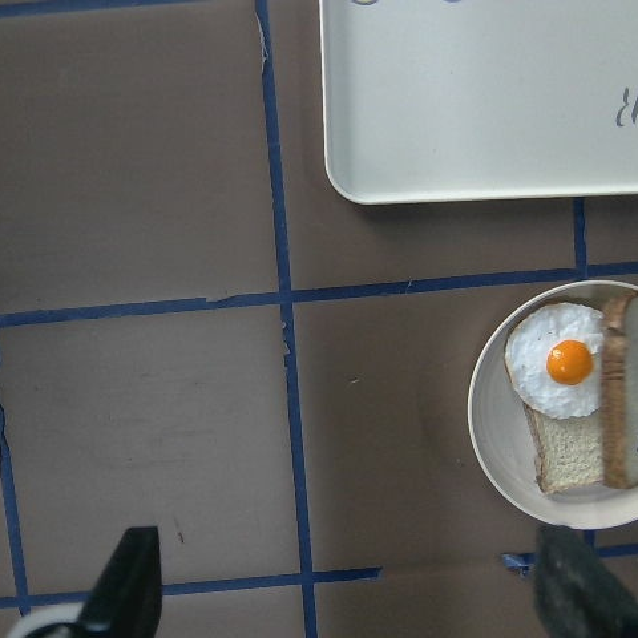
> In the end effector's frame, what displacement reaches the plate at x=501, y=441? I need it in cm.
It's 15.2cm to the right, 7.8cm down and 33.3cm forward in the gripper's frame.
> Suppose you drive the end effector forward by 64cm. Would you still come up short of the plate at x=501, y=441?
No.
